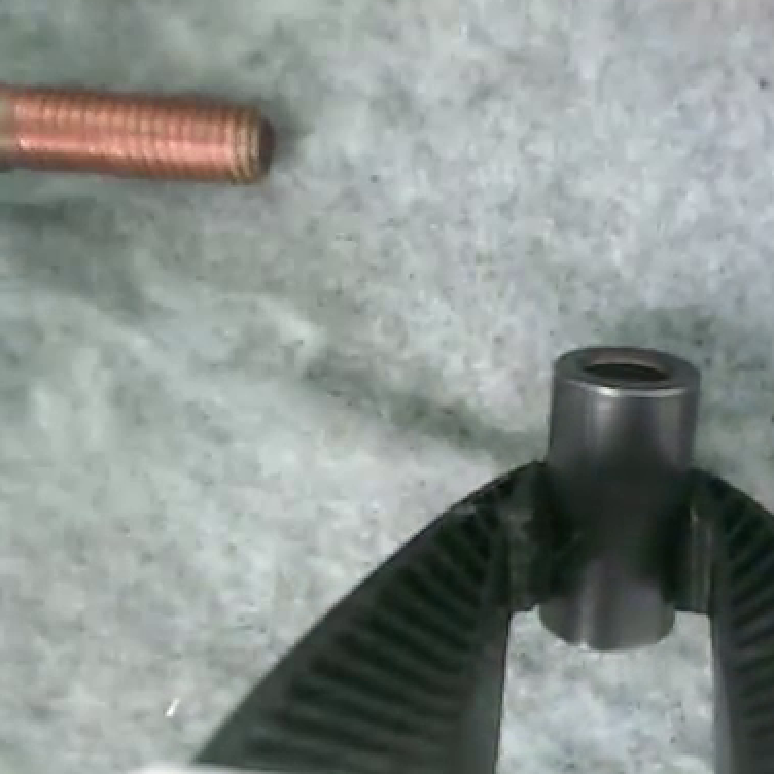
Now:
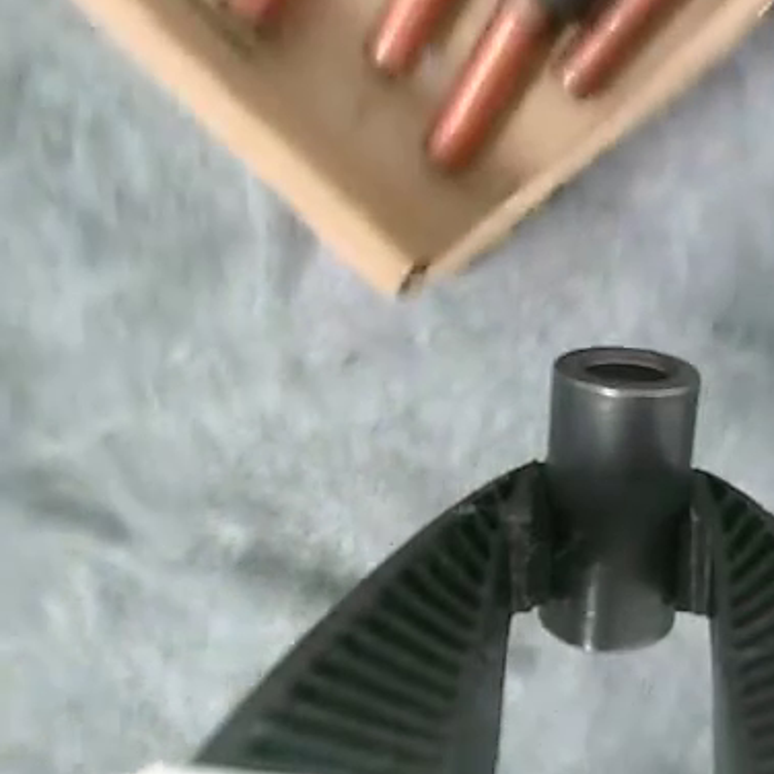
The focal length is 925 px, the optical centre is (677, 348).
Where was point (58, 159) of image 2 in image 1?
out of view
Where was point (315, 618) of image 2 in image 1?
[407, 459]
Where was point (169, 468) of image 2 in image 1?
[212, 227]
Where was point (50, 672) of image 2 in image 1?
[41, 492]
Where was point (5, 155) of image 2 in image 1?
out of view
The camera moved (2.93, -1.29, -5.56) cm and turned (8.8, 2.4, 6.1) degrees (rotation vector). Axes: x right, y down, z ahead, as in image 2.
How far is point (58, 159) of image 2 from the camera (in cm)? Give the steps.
In image 1: out of view, so can't triangulate
Depth ≈ 16.8 cm
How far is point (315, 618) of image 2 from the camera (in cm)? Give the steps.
In image 1: (407, 459)
Lens distortion: small
Without the rotation = (407, 459) rotated by (-8.8, -2.4, -6.1) degrees = (376, 641)
Disparity in x = 376 − 315 = 61 px
Pixels from centre = 376 − 677 = -301 px
Depth = (focal length × move right − pixels from centre × move ahead) ÷ disparity = (925 × 2.93 − (-301) × (-5.56)) ÷ 61 = (2710.25 − 1673.56) ÷ 61 = 1036.69 ÷ 61 = 17.0 cm
